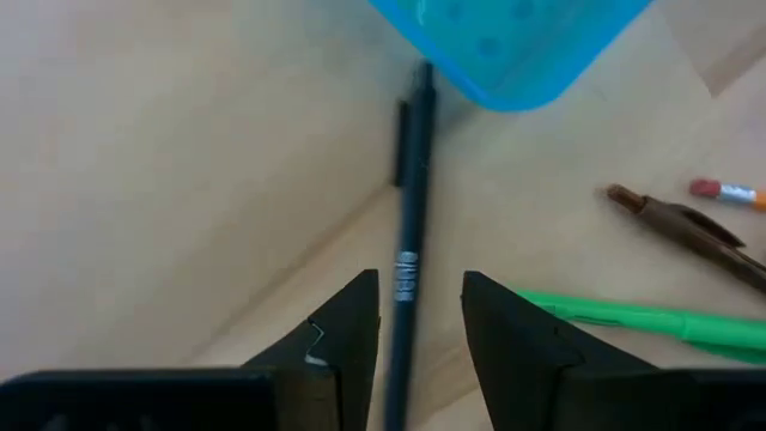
Input: whats the distance to the turquoise lid @ (515, 43) from the gripper fingers
(Unit: centimeters)
Output: 9.7
Input: Is the green pen @ (622, 322) on the left or right of the gripper as seen in the photo?
Output: right
Input: Please report the distance between the fingertips and the thin black pen @ (411, 228). (Unit: centimeters)
Output: 3.9
